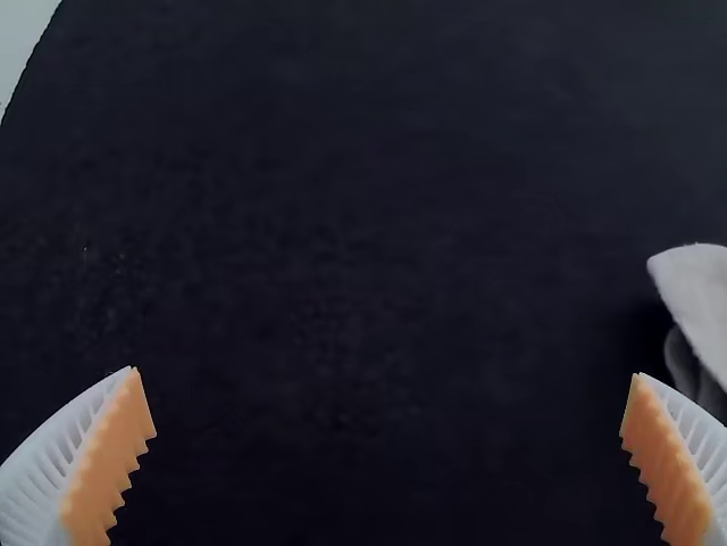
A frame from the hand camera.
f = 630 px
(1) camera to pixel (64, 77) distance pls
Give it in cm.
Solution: Roughly 21.8cm
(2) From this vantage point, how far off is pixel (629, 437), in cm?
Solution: Roughly 12.0cm
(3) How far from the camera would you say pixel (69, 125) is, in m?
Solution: Roughly 0.206m
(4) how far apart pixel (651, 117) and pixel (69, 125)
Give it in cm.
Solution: Roughly 30.8cm
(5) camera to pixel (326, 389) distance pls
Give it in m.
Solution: Roughly 0.185m
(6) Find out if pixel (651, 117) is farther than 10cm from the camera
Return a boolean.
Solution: True
